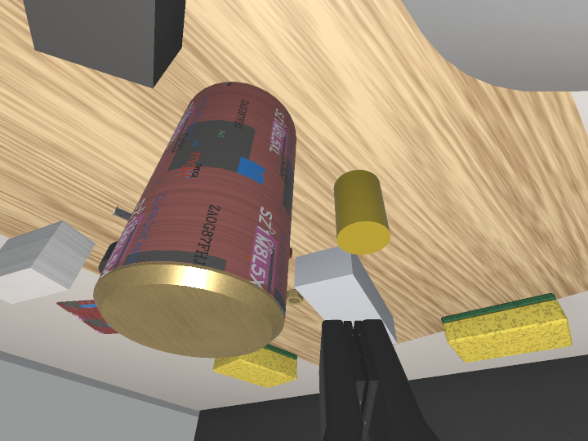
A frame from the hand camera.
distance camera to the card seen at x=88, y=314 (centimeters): 39
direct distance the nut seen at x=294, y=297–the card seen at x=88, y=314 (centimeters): 26
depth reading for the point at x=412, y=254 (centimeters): 28
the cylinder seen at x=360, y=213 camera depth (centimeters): 19
